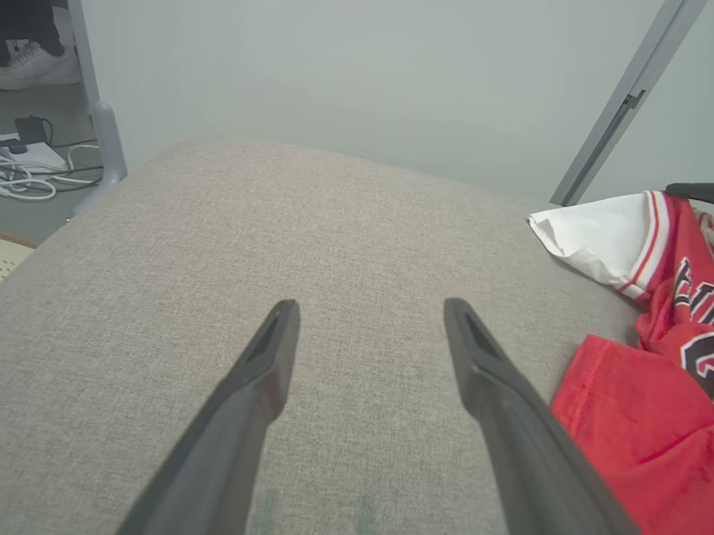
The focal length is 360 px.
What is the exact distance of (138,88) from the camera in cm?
73.9

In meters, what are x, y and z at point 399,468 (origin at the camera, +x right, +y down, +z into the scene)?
(0.022, 0.106, 0.185)

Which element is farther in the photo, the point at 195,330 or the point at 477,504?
the point at 195,330

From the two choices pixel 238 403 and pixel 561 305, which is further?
pixel 561 305

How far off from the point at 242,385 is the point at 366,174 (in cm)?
38.9

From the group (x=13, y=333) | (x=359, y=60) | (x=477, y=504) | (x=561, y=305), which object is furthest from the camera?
(x=359, y=60)

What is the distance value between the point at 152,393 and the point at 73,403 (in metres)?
0.037

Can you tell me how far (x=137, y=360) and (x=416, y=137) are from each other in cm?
66.4

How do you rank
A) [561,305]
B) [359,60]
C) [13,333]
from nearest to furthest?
[13,333] < [561,305] < [359,60]

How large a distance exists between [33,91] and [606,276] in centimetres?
190.5

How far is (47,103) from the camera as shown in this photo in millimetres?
1337

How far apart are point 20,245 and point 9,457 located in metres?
0.551

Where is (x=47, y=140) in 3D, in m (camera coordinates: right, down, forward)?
(-0.885, -0.366, 1.082)

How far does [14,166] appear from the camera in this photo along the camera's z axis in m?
0.956

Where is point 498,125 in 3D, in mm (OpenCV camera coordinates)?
(278, -278, 707)

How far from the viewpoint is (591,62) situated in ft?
2.038

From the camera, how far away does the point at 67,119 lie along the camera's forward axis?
4.151 feet

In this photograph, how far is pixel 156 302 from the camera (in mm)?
241

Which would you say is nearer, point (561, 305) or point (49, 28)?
point (561, 305)

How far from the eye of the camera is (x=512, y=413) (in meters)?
0.066

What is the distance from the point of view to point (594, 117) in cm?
67.7

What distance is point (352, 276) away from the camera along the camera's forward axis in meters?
0.282

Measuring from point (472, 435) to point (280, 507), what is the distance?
0.360 feet
